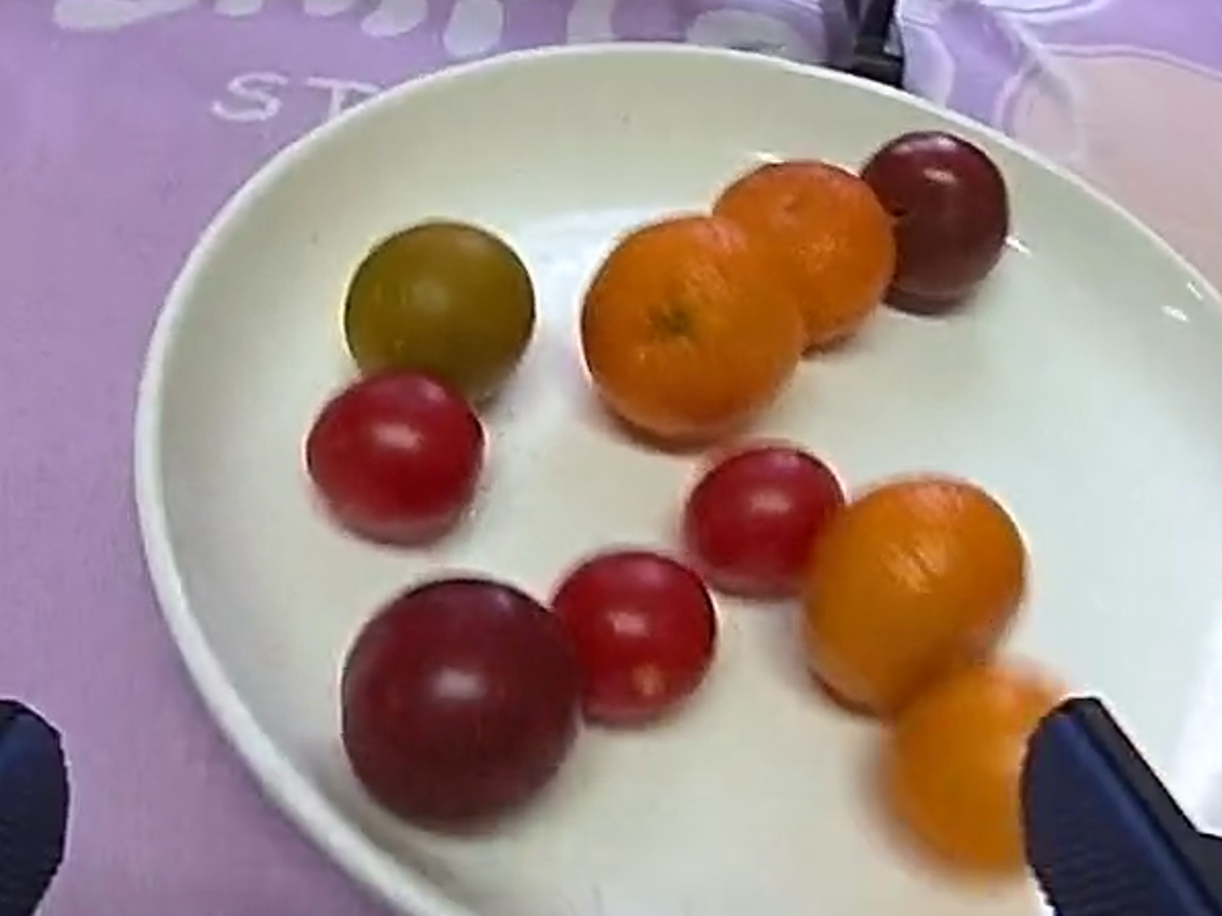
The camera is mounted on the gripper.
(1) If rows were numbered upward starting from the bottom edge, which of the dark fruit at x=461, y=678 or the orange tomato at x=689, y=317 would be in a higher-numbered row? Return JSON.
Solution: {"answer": "the orange tomato"}
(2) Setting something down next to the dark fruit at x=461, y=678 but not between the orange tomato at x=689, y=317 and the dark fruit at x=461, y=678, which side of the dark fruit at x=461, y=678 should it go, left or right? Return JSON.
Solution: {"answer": "left"}
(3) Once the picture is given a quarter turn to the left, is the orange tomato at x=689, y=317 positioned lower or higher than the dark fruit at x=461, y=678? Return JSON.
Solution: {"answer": "higher"}
